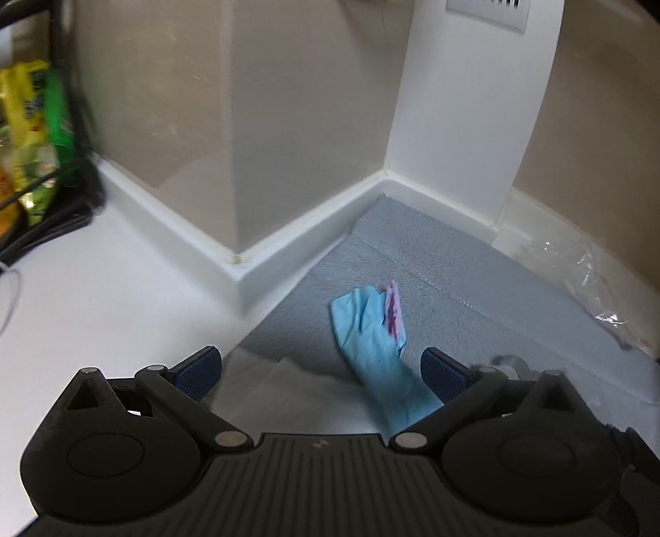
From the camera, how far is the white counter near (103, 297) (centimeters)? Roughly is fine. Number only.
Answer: 25
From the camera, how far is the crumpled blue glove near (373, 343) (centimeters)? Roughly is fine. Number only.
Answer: 21
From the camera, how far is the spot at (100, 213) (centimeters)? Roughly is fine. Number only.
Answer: 34
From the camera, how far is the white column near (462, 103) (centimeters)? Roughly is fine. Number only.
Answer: 25
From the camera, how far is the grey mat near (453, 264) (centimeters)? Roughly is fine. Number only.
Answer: 29
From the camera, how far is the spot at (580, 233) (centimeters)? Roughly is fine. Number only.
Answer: 34
